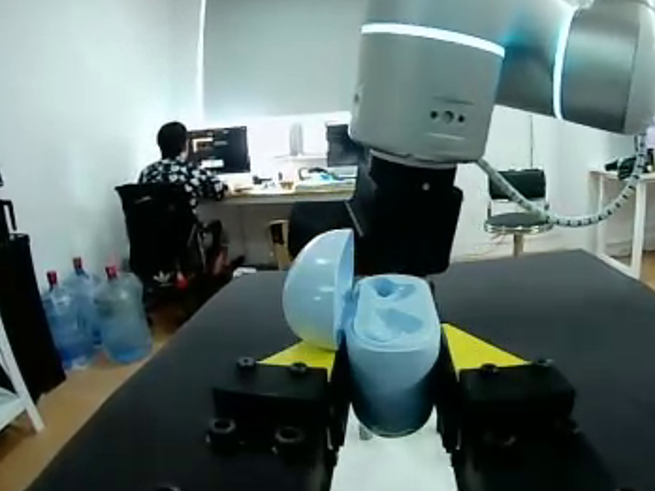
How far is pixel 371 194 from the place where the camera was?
0.259 m

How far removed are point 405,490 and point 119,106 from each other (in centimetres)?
278.5

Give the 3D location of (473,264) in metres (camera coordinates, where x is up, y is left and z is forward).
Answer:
(-0.039, -0.263, 0.690)

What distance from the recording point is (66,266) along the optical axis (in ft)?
6.301

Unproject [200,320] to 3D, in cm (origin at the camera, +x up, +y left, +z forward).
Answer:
(-11.2, 18.5, 55.0)

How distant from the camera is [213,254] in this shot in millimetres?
2311

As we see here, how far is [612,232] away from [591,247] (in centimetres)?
20.4

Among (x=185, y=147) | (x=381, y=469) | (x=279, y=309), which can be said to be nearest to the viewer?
(x=381, y=469)

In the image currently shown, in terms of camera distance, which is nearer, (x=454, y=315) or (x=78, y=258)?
(x=454, y=315)

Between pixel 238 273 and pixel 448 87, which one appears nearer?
pixel 448 87

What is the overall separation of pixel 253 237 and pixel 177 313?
90.2 cm

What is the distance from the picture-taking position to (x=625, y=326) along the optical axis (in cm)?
36.9

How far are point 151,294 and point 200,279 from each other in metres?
0.307

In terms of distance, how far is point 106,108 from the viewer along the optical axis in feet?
7.229

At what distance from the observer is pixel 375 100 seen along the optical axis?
22.3 cm

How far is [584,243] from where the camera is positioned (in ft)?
8.401

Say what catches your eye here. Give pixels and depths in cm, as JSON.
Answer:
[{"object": "case", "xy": [392, 358], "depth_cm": 9.7}]

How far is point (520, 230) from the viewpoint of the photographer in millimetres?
1743
